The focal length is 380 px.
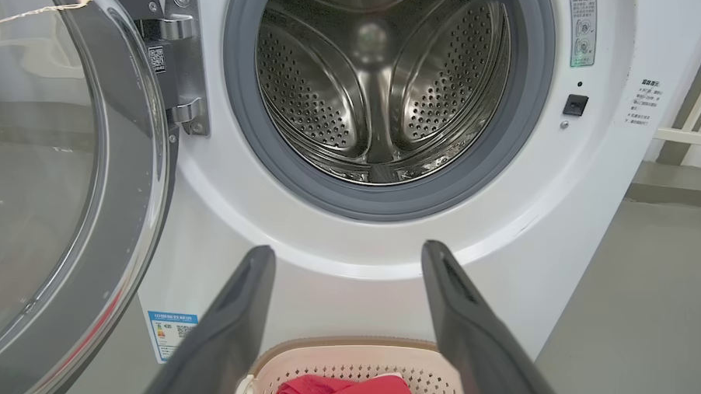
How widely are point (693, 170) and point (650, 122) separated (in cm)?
137.2

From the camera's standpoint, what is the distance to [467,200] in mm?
452

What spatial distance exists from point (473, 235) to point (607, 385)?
41.1 cm

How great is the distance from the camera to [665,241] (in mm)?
1049

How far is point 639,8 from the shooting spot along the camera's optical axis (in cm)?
32.8

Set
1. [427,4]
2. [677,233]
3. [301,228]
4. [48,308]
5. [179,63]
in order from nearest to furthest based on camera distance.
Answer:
[48,308] → [179,63] → [301,228] → [427,4] → [677,233]

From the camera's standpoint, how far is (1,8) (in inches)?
7.02

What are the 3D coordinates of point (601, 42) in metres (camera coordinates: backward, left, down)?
(-0.359, -0.246, -0.152)

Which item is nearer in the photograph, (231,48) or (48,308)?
(48,308)

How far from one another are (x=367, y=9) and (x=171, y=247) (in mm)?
482

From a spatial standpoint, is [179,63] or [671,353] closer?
[179,63]

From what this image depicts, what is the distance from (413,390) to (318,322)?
0.158 meters

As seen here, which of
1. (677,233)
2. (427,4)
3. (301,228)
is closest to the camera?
(301,228)

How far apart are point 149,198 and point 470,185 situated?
331 millimetres

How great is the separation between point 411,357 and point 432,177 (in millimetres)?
237

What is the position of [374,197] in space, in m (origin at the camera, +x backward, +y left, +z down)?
(-0.462, -0.030, 0.002)

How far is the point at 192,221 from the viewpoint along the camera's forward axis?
43.5 centimetres

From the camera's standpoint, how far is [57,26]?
0.205 m

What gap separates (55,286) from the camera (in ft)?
0.869

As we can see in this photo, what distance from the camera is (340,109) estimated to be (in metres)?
0.737

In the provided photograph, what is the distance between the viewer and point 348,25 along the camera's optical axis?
0.656 metres

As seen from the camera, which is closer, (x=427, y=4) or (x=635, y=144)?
(x=635, y=144)

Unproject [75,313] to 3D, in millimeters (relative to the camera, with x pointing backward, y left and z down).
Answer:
(-252, 181, 77)
